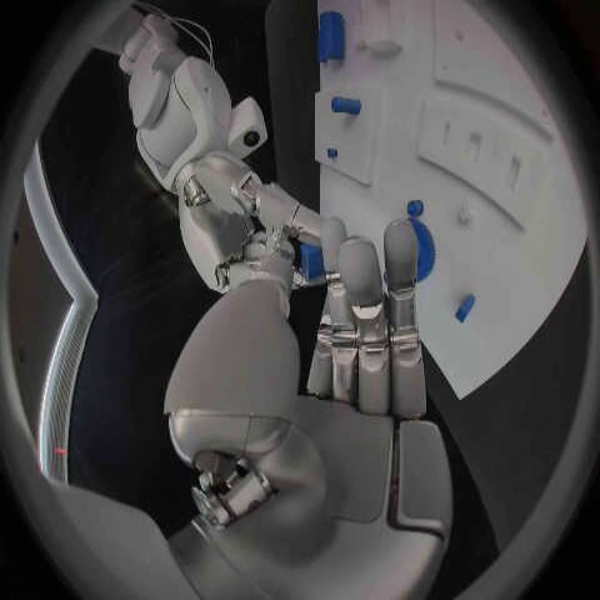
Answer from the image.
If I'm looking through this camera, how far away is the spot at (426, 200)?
13.1 centimetres
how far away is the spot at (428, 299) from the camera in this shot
16.5 centimetres
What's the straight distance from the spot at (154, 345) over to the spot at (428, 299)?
107.9 centimetres
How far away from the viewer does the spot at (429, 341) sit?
17.3 centimetres
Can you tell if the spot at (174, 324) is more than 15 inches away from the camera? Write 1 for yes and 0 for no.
1
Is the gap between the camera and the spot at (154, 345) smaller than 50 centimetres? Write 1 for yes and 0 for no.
0
